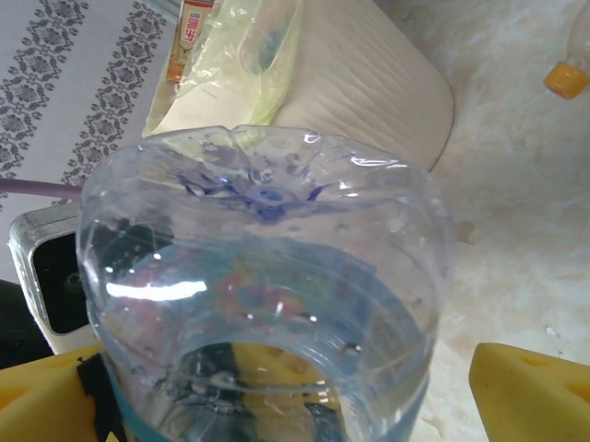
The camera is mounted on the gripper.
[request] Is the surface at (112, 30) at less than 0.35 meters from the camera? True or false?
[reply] false
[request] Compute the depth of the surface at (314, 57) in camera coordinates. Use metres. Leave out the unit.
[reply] 0.315
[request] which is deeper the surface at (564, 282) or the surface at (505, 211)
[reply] surface at (505, 211)
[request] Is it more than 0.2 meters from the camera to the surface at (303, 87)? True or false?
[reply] true
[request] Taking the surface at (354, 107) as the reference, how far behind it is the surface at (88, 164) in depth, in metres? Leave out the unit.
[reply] 0.347
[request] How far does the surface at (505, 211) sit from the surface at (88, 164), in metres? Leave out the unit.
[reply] 0.711
